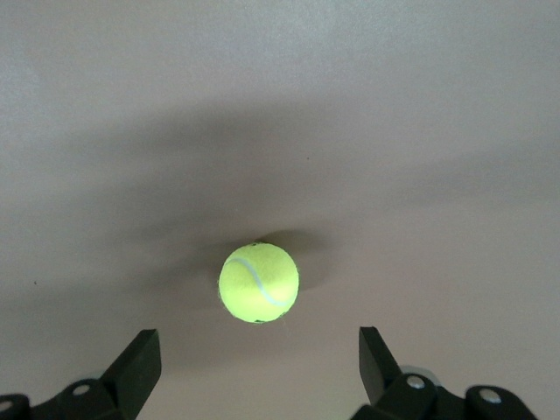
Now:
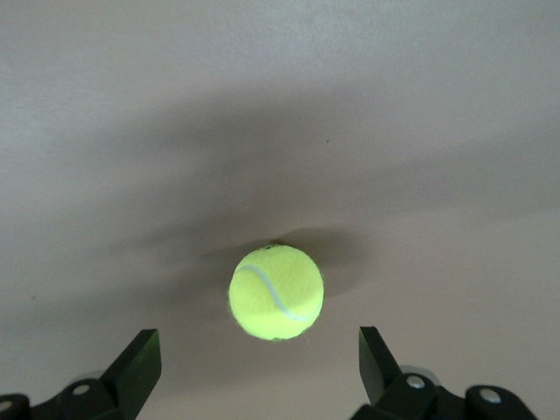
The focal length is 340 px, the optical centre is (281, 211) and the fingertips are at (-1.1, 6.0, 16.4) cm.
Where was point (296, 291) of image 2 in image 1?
[276, 281]
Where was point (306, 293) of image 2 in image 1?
[285, 282]
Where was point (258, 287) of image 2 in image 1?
[245, 276]
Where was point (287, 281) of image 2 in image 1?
[269, 271]
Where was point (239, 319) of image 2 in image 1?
[227, 305]
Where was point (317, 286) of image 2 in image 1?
[293, 277]
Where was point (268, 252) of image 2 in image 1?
[254, 248]
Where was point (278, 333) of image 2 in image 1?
[260, 317]
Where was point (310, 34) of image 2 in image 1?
[303, 49]
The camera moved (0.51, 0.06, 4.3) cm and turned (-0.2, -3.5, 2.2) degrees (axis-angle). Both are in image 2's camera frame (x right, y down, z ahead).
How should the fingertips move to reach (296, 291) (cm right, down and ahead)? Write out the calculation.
Same point in image 1: (276, 281)
Lens distortion: small, but the parallax is too slight for a reliable depth
Depth ≈ 22.3 cm
Right of the camera = (x - centre x) × depth / focal length = (296 - 281) × 22.3 / 340 = 1.0 cm
Down from the camera = (y - centre y) × depth / focal length = (291 - 211) × 22.3 / 340 = 5.2 cm
Offset = (right, down, depth) - fingertips = (1.0, 5.2, 22.3) - (-1.1, 6.0, 16.4) = (2.1, -0.8, 5.9) cm
Would closing now pinch that exact spot? no
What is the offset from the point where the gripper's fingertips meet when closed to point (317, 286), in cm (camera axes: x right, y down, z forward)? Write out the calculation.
Same point in image 1: (293, 277)
Lens distortion: small
Without the rotation = (293, 277) rotated by (0.2, 3.5, -2.2) degrees = (316, 275)
Disparity in y = 275 - 286 = -11 px
Pixels from centre = 275 - 211 = 64 px
Depth = (focal length × move down - pixels from centre × move ahead) / disparity = (340 × 0.06 - 64 × 4.3) / (-11) = (20.4 - 275.2) / (-11) = -254.8 / (-11) = 23.2 cm
Right of the camera = (x - centre x) × depth / focal length = (317 - 281) × 23.2 / 340 = 2.5 cm
Down from the camera = (y - centre y) × depth / focal length = (286 - 211) × 23.2 / 340 = 5.1 cm
Offset = (right, down, depth) - fingertips = (2.5, 5.1, 23.2) - (-1.1, 6.0, 16.4) = (3.6, -0.9, 6.8) cm
Would closing now pinch that exact spot? no
